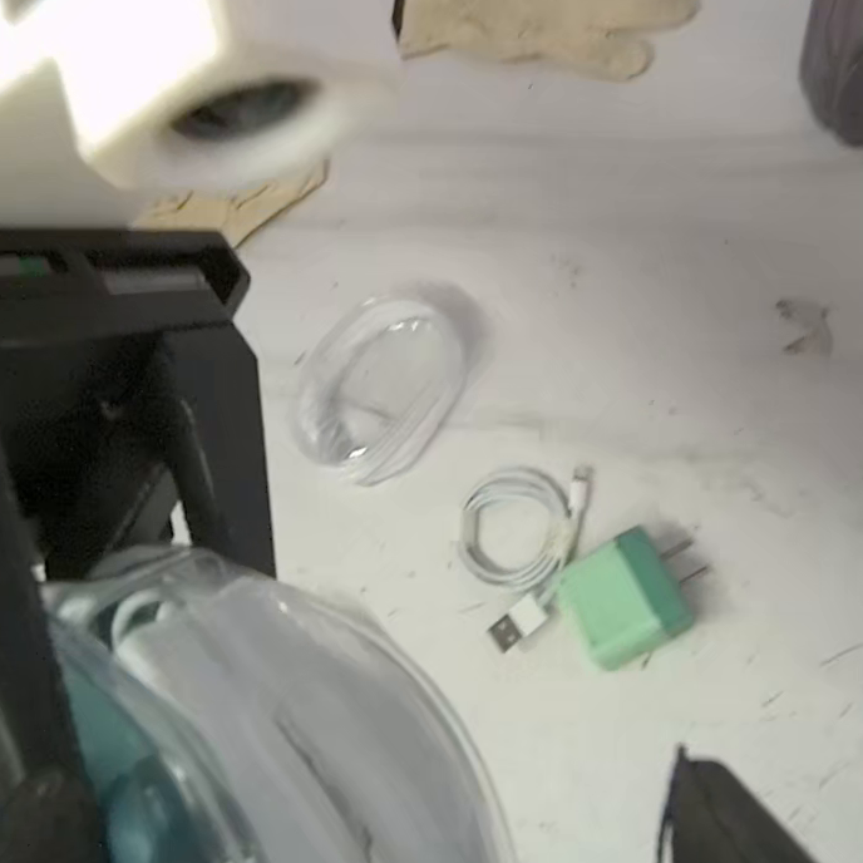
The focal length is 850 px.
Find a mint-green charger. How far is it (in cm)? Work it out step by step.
Location: (619, 602)
Endpoints: (575, 628), (670, 570)
Size in the image = sqrt((670 - 575)**2 + (628 - 570)**2) = 111 px
True size ~ 4.6 cm
Distance from the camera = focal length * true size / size in the image = 850 * 4.6 / 111 = 35.2 cm
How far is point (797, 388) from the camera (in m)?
0.395
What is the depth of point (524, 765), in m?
0.366
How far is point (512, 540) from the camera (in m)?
0.416
